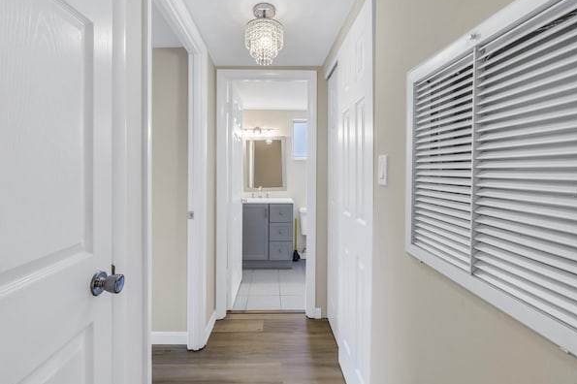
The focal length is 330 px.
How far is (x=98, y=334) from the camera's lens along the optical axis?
0.93 metres

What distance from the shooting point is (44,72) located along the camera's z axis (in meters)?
0.72

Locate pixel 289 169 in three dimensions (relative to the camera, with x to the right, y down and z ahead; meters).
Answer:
(0.01, -0.33, 4.91)

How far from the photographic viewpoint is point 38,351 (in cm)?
71

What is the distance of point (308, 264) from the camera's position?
281cm

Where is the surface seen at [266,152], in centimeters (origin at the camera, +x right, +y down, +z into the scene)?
(-32, -57, 488)

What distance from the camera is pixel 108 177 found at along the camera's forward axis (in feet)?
3.20

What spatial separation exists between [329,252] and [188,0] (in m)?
1.98

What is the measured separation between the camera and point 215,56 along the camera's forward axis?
2576 millimetres

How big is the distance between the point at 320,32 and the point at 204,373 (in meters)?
2.25

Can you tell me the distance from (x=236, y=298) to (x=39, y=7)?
9.63 feet

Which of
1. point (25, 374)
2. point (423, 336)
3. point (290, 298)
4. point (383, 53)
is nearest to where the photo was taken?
point (25, 374)

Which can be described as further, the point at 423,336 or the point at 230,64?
the point at 230,64

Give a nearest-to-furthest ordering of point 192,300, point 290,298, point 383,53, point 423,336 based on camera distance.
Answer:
point 423,336 < point 383,53 < point 192,300 < point 290,298

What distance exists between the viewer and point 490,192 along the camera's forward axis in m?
0.65

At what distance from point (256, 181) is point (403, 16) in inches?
153

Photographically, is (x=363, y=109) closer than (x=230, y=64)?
Yes

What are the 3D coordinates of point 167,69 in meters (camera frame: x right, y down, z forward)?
(-0.85, -0.86, 2.37)

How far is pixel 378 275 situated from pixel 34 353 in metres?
1.12

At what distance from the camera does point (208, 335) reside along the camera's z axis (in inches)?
97.3

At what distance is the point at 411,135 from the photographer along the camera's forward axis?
3.45 ft

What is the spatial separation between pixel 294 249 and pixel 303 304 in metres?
1.67

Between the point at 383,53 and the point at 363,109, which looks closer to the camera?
the point at 383,53
